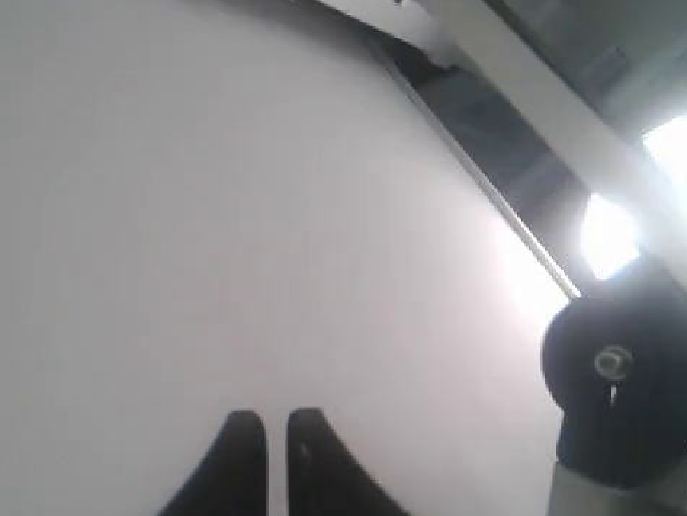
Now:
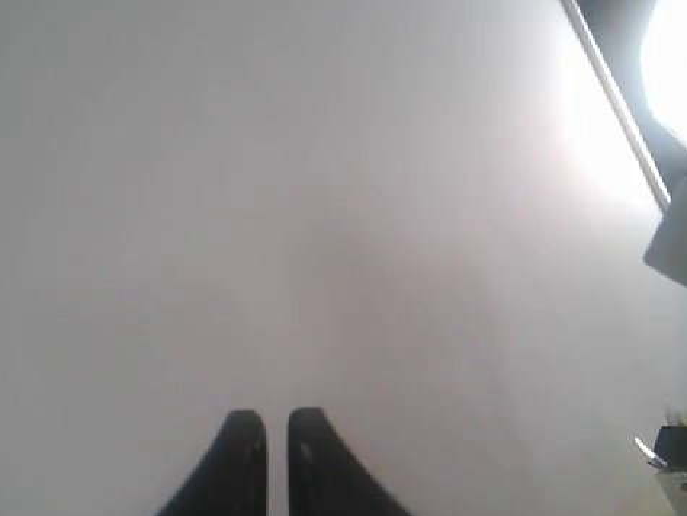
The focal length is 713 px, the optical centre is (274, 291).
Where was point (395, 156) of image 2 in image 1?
[369, 376]
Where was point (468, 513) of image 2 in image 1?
out of view
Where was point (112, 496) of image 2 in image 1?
out of view
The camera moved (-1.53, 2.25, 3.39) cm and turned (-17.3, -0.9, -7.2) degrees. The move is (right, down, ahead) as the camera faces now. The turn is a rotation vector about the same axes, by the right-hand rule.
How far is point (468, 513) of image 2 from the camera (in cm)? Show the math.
Match in image 1: out of view, so can't triangulate
Depth by eye ≈ 112.2 cm
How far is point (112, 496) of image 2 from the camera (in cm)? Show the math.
Match in image 1: out of view, so can't triangulate
Depth by eye ≈ 78.2 cm
